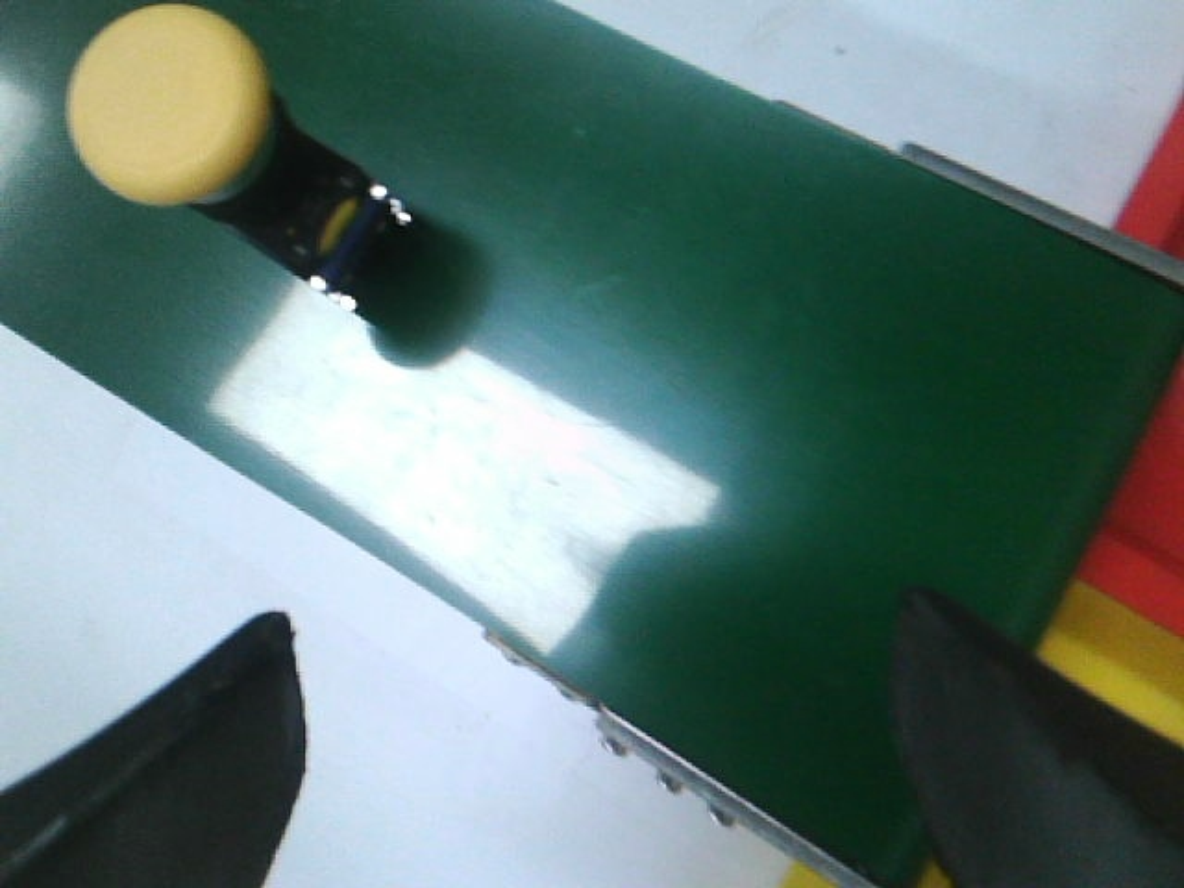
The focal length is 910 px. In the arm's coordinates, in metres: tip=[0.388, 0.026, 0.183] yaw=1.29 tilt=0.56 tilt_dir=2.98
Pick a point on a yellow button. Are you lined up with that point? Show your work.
Yellow button: pixel (171, 93)
Spot straight below the gripper: (639, 640)
Error right in the image: about -0.068 m
Error up in the image: about 0.091 m
Image right, in the arm's axes = (cos(yaw), sin(yaw)) = (cos(1.29), sin(1.29)) = (0.277, 0.961)
Image up, in the arm's axes = (-sin(yaw), cos(yaw)) = (-0.961, 0.277)
Move = error right * image right + error up * image up = -0.068 * (0.277, 0.961) + 0.091 * (-0.961, 0.277) = (-0.106, -0.040) m
Goal = tip + move = (0.388, 0.026) + (-0.106, -0.040) = (0.282, -0.014) m
Length of the move = sqrt((-0.106)^2 + (-0.040)^2) = 0.113 m
Lined up (within 0.02 m)? 0.113 >= 0.02, so no
